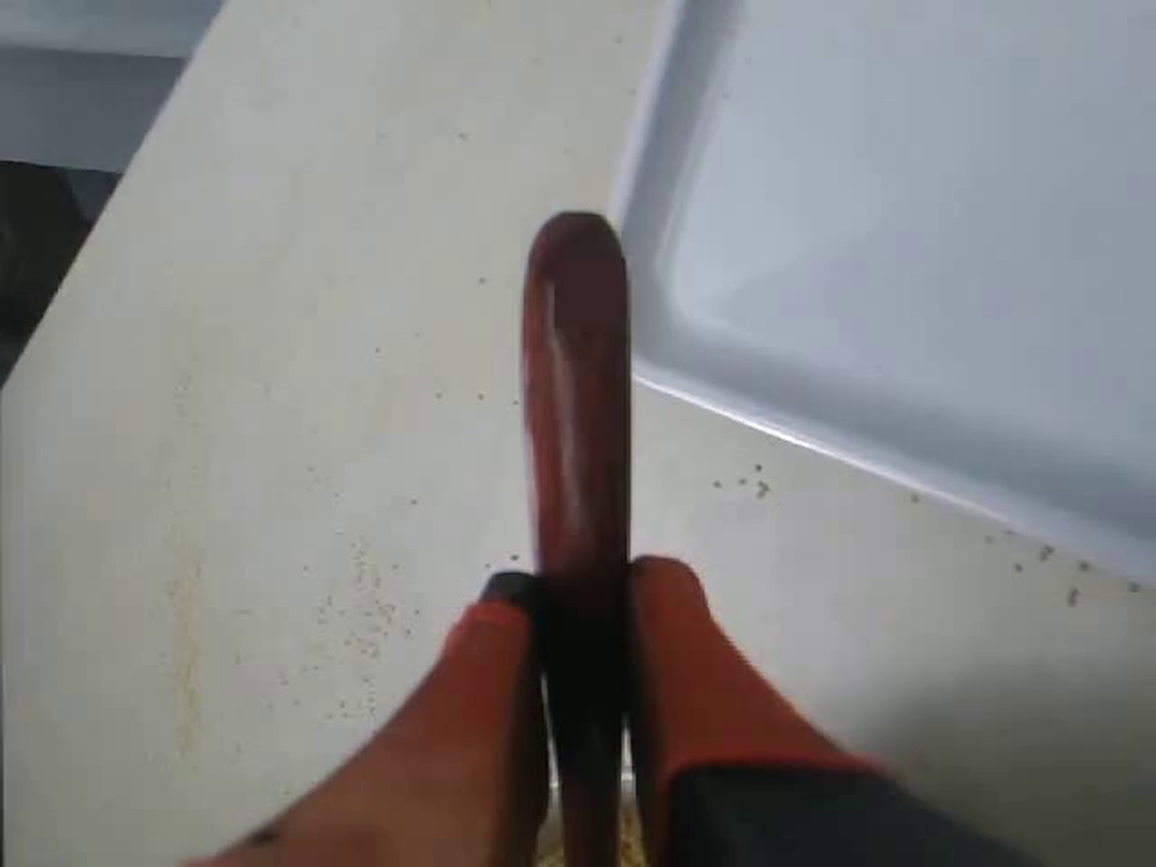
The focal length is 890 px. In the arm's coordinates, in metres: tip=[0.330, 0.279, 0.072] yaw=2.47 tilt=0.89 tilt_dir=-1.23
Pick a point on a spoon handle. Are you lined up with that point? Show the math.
Spoon handle: at (575, 387)
Where the gripper would land if lowered straight down: (895, 588)
Error right in the image ~ 0.020 m (measured parallel to the ground, though from here the point appears left of the landing spot)
Error up in the image ~ 0.033 m
Image right, in the arm's axes = (cos(yaw), sin(yaw)) = (cos(2.47), sin(2.47)) = (-0.783, 0.622)
Image up, in the arm's axes = (-sin(yaw), cos(yaw)) = (-0.622, -0.783)
Move = error right * image right + error up * image up = 0.020 * (-0.783, 0.622) + 0.033 * (-0.622, -0.783) = (-0.036, -0.013) m
Target = tip + move = (0.330, 0.279) + (-0.036, -0.013) = (0.294, 0.266) m
Distance to move = sqrt((-0.036)**2 + (-0.013)**2) = 0.038 m
Lined up (within 0.02 m)? 0.038 >= 0.02, so no
